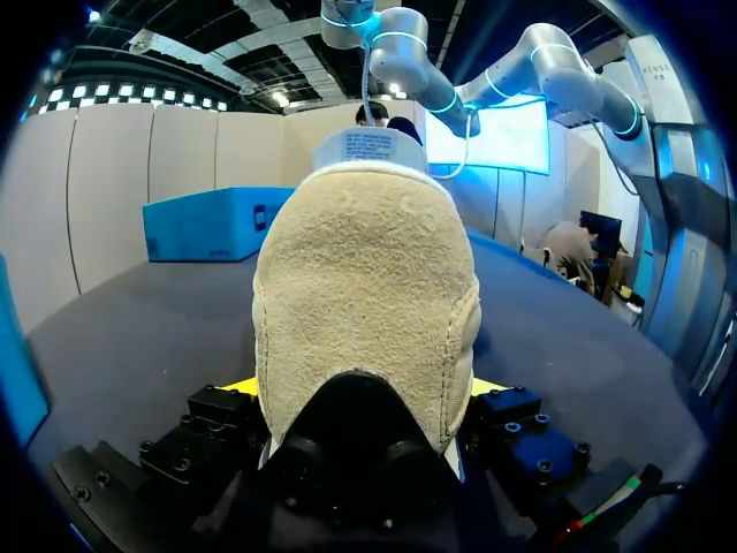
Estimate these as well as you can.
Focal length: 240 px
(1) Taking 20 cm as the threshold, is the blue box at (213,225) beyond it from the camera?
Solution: Yes
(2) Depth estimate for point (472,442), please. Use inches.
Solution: Point (472,442) sits about 2.9 in away.
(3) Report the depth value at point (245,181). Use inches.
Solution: Somewhere near 89.2 in.
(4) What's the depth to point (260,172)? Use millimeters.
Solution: Depth: 2330 mm.
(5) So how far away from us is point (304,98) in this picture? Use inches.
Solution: Depth: 175.3 in.
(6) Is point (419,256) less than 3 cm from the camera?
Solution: No
